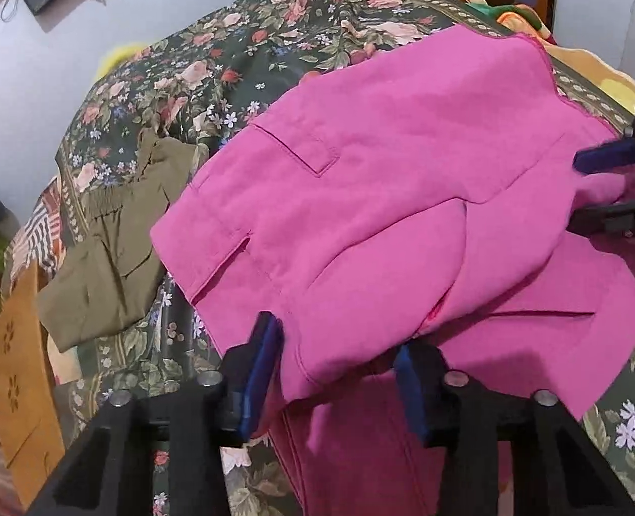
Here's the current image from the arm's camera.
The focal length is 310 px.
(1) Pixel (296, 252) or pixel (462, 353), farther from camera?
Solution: pixel (296, 252)
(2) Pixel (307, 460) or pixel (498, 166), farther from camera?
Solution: pixel (498, 166)
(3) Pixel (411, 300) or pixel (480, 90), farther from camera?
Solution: pixel (480, 90)
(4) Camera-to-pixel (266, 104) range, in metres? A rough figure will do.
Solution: ~0.25m
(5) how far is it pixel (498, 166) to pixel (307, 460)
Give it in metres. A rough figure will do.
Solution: ~0.18m
